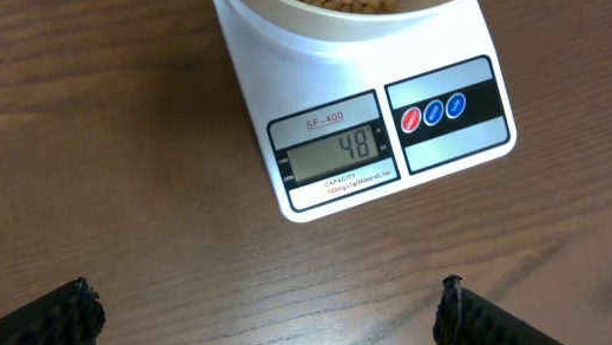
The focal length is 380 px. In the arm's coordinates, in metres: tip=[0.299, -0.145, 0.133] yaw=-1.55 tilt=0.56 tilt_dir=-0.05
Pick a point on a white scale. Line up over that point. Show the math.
White scale: at (380, 112)
Going straight down, the gripper lands at: (258, 252)
Offset right in the picture: about 0.070 m
Offset up in the picture: about 0.083 m
Picture right, in the arm's axes = (cos(yaw), sin(yaw)) = (cos(-1.55), sin(-1.55)) = (0.021, -1.000)
Picture up, in the arm's axes = (-sin(yaw), cos(yaw)) = (1.000, 0.021)
Move = offset right * picture right + offset up * picture up = 0.070 * (0.021, -1.000) + 0.083 * (1.000, 0.021) = (0.084, -0.068) m
Goal = tip + move = (0.299, -0.145) + (0.084, -0.068) = (0.383, -0.213) m
Length of the move = sqrt(0.084^2 + (-0.068)^2) = 0.108 m
Already lined up (within 0.02 m)? 0.108 >= 0.02, so no
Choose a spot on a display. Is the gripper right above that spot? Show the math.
Display: at (346, 149)
Going straight down, the gripper lands at: (258, 252)
Offset right in the picture: about 0.049 m
Offset up in the picture: about 0.061 m
Picture right, in the arm's axes = (cos(yaw), sin(yaw)) = (cos(-1.55), sin(-1.55)) = (0.021, -1.000)
Picture up, in the arm's axes = (-sin(yaw), cos(yaw)) = (1.000, 0.021)
Move = offset right * picture right + offset up * picture up = 0.049 * (0.021, -1.000) + 0.061 * (1.000, 0.021) = (0.062, -0.048) m
Goal = tip + move = (0.299, -0.145) + (0.062, -0.048) = (0.361, -0.193) m
Length of the move = sqrt(0.062^2 + (-0.048)^2) = 0.078 m
Lined up (within 0.02 m)? 0.078 >= 0.02, so no
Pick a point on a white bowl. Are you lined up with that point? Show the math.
White bowl: at (320, 26)
Going straight down, the gripper lands at: (258, 252)
Offset right in the picture: about 0.022 m
Offset up in the picture: about 0.101 m
Picture right, in the arm's axes = (cos(yaw), sin(yaw)) = (cos(-1.55), sin(-1.55)) = (0.021, -1.000)
Picture up, in the arm's axes = (-sin(yaw), cos(yaw)) = (1.000, 0.021)
Move = offset right * picture right + offset up * picture up = 0.022 * (0.021, -1.000) + 0.101 * (1.000, 0.021) = (0.101, -0.020) m
Goal = tip + move = (0.299, -0.145) + (0.101, -0.020) = (0.400, -0.165) m
Length of the move = sqrt(0.101^2 + (-0.020)^2) = 0.103 m
Lined up (within 0.02 m)? 0.103 >= 0.02, so no
